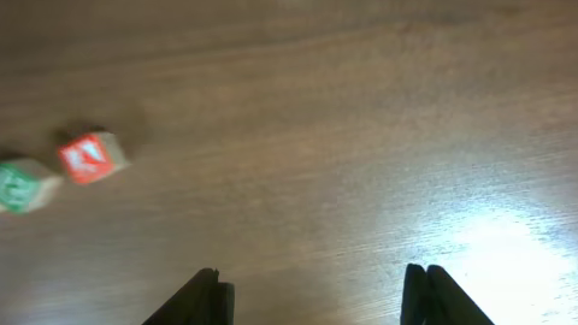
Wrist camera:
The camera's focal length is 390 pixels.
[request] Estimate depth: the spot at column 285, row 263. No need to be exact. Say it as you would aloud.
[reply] Fourteen inches
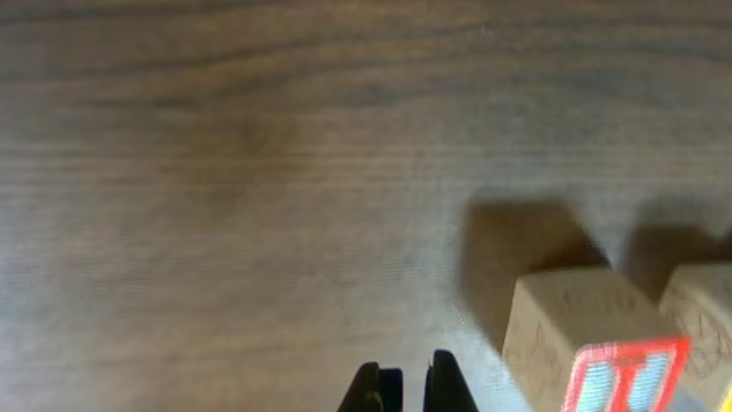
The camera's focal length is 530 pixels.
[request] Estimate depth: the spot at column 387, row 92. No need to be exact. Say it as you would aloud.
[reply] Four inches
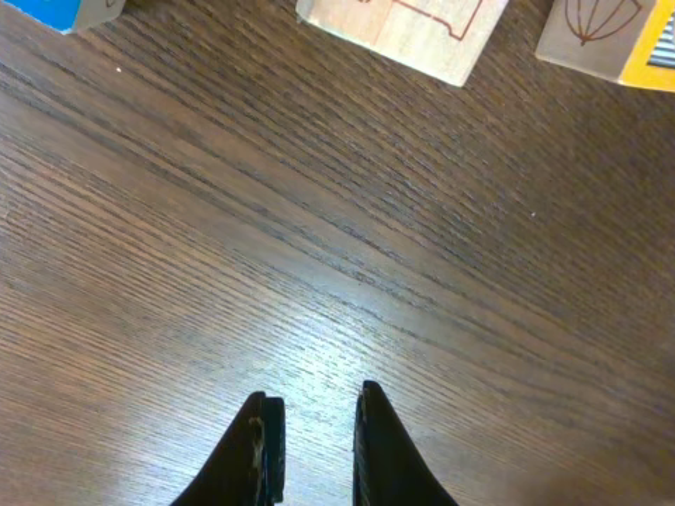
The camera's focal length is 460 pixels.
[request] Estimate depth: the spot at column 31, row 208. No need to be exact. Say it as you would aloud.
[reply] Four inches
